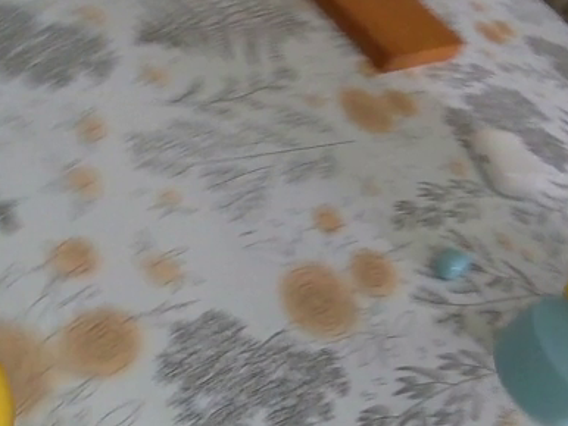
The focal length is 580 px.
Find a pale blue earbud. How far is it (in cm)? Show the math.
Position in the image: (451, 263)
Edges: (431, 263), (471, 263)
Size in pixels = 471 − 431 = 40 px
Actual size ≈ 2.3 cm
Distance = focal length × actual size ÷ size in pixels = 580 × 2.3 ÷ 40 = 33.4 cm
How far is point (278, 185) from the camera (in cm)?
32.4
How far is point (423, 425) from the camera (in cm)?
26.0
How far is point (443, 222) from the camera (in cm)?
36.5
